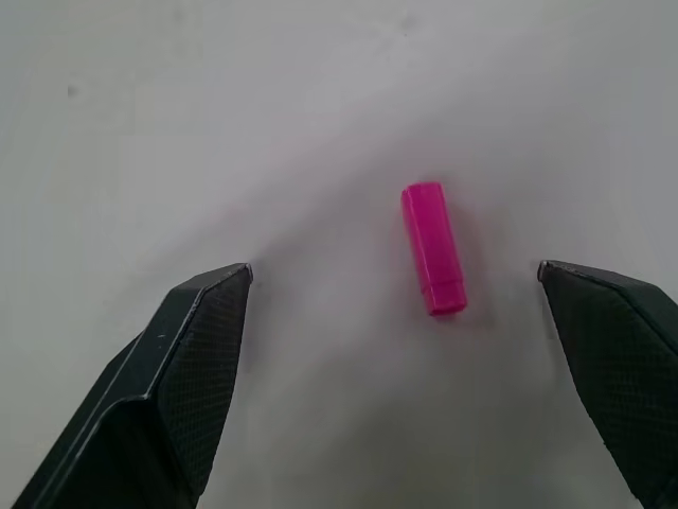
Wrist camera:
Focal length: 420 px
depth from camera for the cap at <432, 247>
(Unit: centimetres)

The depth is 9.9 centimetres.

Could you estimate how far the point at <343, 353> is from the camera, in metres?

Around 0.102 metres.

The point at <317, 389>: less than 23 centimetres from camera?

yes

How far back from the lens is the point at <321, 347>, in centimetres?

Somewhere near 10.3 centimetres.

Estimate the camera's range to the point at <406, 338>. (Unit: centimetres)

I'd estimate 10.2 centimetres.

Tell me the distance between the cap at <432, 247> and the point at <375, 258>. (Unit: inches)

~0.7 inches

